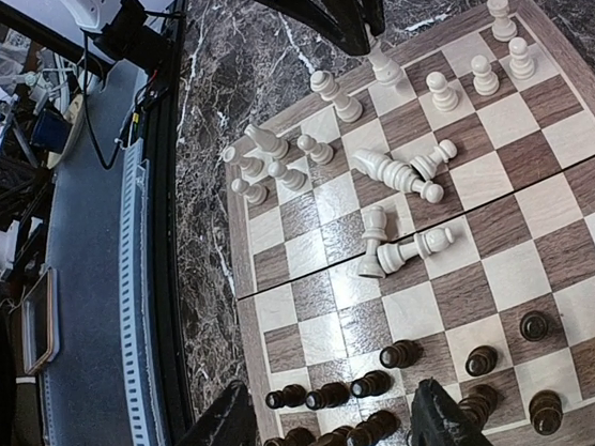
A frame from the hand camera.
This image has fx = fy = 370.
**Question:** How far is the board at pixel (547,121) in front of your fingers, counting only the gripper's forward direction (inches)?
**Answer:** 5.0 inches.

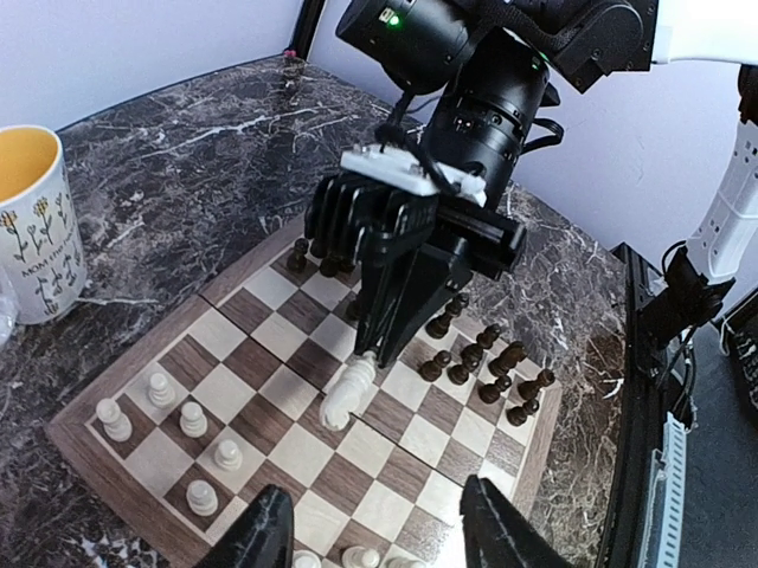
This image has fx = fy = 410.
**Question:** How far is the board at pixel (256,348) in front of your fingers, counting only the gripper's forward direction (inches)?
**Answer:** 6.3 inches.

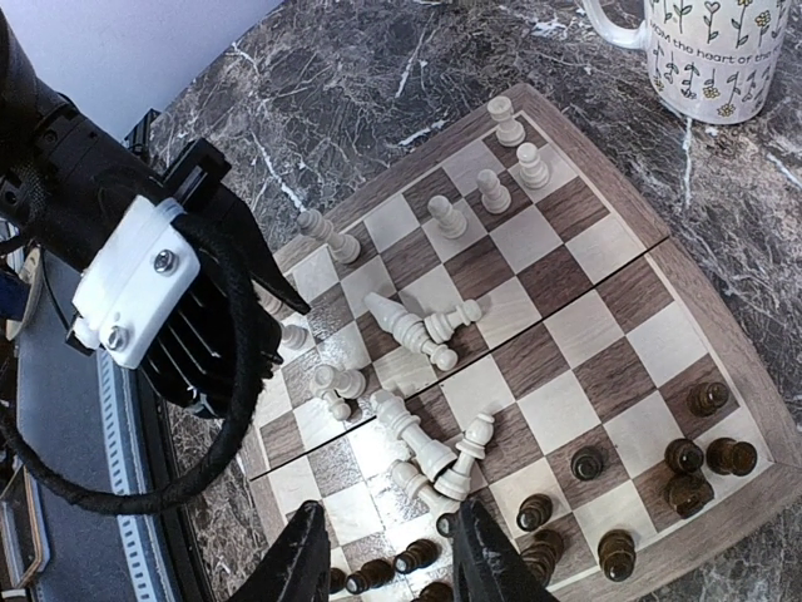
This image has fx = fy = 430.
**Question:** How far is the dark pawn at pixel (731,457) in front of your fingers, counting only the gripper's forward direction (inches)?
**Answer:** 0.9 inches.

